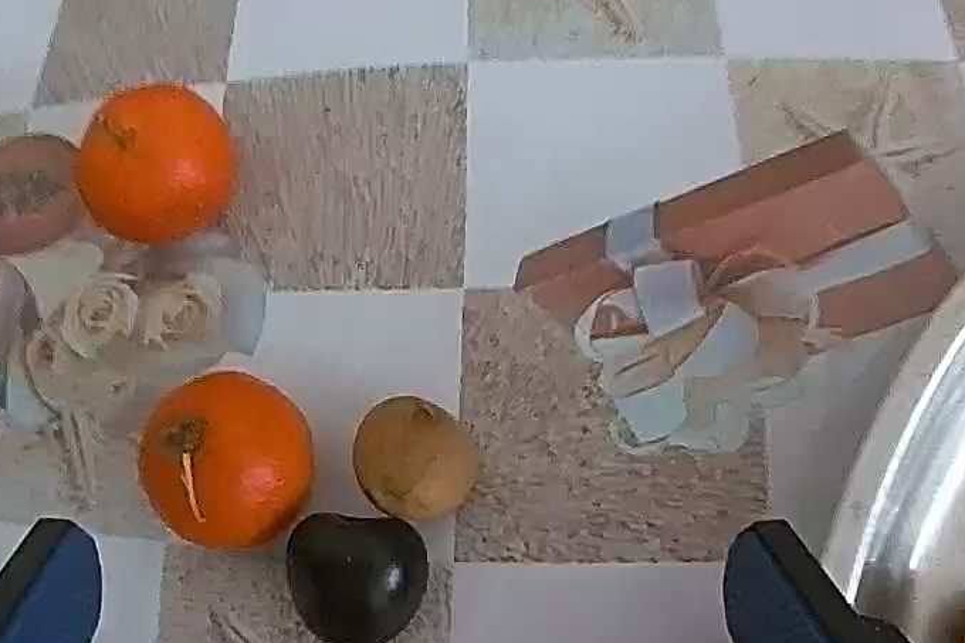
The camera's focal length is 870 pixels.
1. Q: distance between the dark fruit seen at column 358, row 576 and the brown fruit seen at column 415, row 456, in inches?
Approximately 1.0 inches
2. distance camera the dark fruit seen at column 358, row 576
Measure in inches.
Approximately 6.3 inches
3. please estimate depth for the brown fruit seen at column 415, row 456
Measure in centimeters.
Approximately 16.7 centimeters
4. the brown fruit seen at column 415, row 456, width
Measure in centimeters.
Approximately 2.6 centimeters
